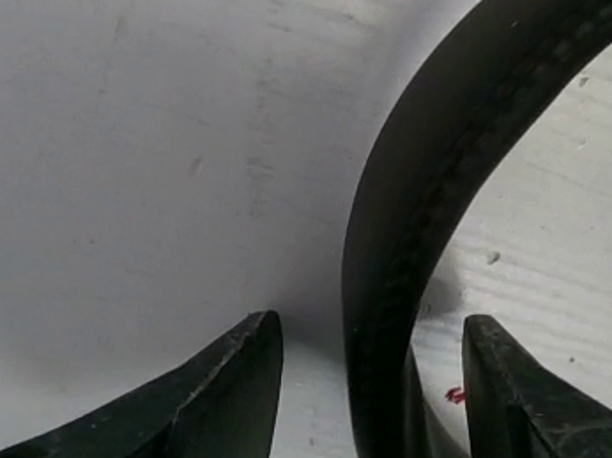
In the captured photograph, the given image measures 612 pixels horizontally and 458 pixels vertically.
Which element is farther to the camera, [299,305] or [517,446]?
[299,305]

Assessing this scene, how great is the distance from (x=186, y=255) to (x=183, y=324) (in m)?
0.016

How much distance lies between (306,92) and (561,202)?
0.061 metres

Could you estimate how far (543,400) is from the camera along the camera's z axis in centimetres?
8.9

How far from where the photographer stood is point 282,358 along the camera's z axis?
0.153 metres

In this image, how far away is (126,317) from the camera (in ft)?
0.492

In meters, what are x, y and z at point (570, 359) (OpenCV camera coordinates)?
(0.065, 0.032, 0.164)

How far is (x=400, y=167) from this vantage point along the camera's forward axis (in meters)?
0.107

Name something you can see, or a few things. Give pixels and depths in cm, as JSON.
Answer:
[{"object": "thin headband", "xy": [413, 211], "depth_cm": 10.1}]

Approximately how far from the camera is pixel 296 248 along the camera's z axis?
148mm

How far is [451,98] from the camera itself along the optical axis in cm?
10.3

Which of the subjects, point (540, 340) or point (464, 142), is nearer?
point (464, 142)

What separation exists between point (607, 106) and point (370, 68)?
52 millimetres

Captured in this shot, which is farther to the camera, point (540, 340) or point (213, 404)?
point (540, 340)

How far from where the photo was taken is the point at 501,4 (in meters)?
0.107

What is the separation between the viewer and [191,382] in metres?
0.103

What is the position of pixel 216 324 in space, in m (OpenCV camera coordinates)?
(-0.019, 0.021, 0.152)
